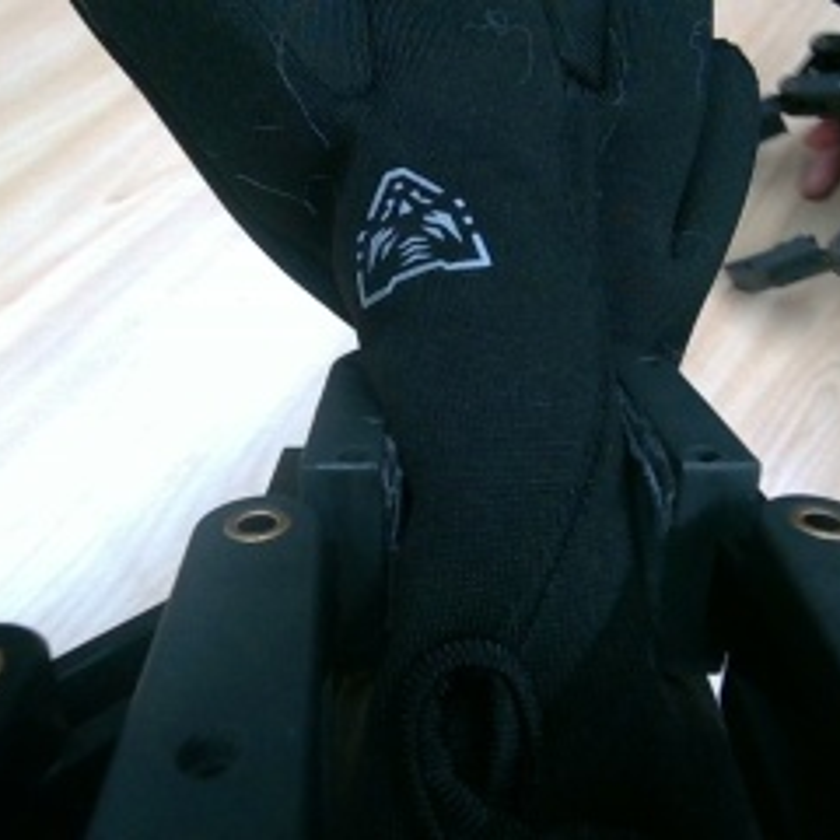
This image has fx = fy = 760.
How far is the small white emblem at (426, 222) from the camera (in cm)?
9.3
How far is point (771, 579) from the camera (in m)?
0.07
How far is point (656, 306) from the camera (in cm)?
11.1
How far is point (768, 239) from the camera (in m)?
0.38
